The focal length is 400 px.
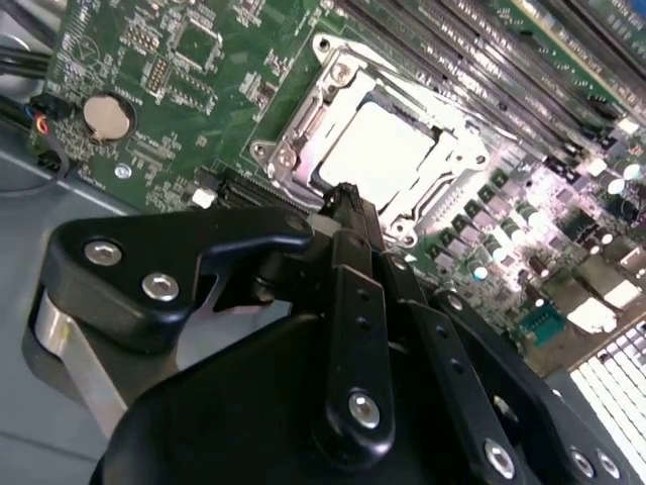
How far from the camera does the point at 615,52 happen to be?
17.1 centimetres

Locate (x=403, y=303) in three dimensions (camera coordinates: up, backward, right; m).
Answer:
(-0.017, -0.105, 0.021)

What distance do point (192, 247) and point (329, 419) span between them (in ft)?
0.156

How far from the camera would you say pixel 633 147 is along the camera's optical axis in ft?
0.654

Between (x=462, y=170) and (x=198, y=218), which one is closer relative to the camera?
(x=198, y=218)

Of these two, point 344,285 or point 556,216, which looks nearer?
point 344,285

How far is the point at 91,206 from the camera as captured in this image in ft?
0.650

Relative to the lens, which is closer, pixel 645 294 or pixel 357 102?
pixel 357 102

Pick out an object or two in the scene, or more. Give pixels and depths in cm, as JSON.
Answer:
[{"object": "metal-framed socket", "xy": [304, 115], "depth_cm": 18.2}, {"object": "cpu", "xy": [379, 152], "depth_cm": 19.0}]

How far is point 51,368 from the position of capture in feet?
0.266

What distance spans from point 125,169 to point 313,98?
0.329 ft

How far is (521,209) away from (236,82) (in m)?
0.161

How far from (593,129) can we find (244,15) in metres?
0.167

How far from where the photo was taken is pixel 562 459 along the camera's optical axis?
0.259 feet

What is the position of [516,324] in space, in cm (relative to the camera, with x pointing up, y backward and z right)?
(-5.6, -26.1, 12.8)

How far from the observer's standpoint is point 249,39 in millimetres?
172

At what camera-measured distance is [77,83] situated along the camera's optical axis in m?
0.179

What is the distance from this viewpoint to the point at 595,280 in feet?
0.731
